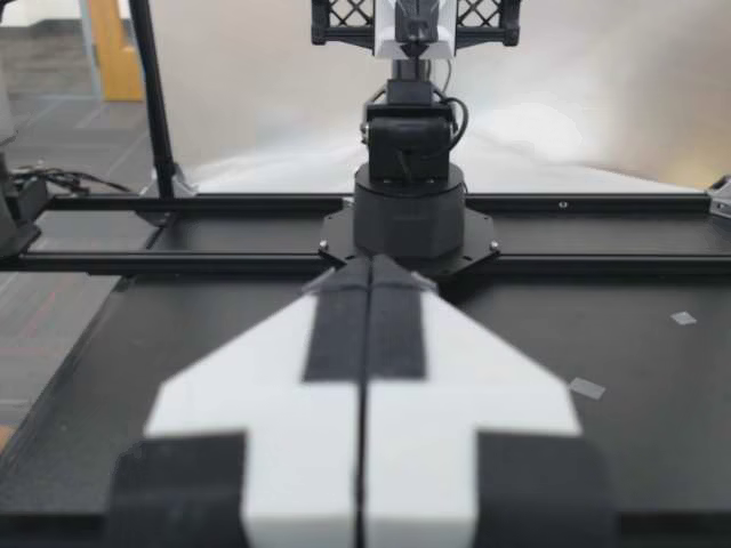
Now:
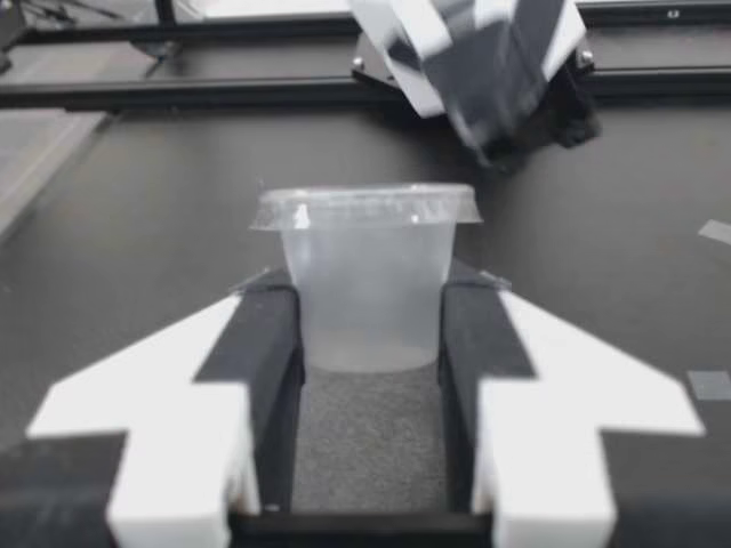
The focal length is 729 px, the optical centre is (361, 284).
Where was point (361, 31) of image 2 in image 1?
[324, 209]
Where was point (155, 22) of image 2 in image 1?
[157, 196]
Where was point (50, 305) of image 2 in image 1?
[101, 437]
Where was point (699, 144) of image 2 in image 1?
[573, 314]
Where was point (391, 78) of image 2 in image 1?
[350, 257]
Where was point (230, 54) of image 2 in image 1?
[219, 226]
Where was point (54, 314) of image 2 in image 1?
[104, 444]
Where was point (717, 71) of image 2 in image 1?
[587, 259]
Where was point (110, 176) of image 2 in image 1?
[133, 333]
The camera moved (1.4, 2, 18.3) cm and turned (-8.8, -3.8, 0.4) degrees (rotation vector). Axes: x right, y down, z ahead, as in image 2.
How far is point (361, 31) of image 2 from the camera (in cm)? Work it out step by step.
Same point in image 1: (324, 209)
Lens distortion: small
With the camera's turn undone = (324, 209) rotated by (8.8, 3.8, -0.4) degrees = (371, 93)
Disparity in y = 93 − 31 = 62 px
Pixels from centre = 93 − 284 = -191 px
Depth = (focal length × move down − pixels from centre × move ahead) ÷ disparity = (729 × 2 − (-191) × 18.3) ÷ 62 = (1458 − (-3495.3)) ÷ 62 = 4953.3 ÷ 62 = 79.9 cm
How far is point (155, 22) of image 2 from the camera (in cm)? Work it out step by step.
Same point in image 1: (157, 196)
Lens distortion: small
With the camera's turn undone = (157, 196) rotated by (8.8, 3.8, -0.4) degrees = (202, 83)
Disparity in y = 83 − 22 = 61 px
Pixels from centre = 83 − 284 = -201 px
Depth = (focal length × move down − pixels from centre × move ahead) ÷ disparity = (729 × 2 − (-201) × 18.3) ÷ 61 = (1458 − (-3678.3)) ÷ 61 = 5136.3 ÷ 61 = 84.2 cm
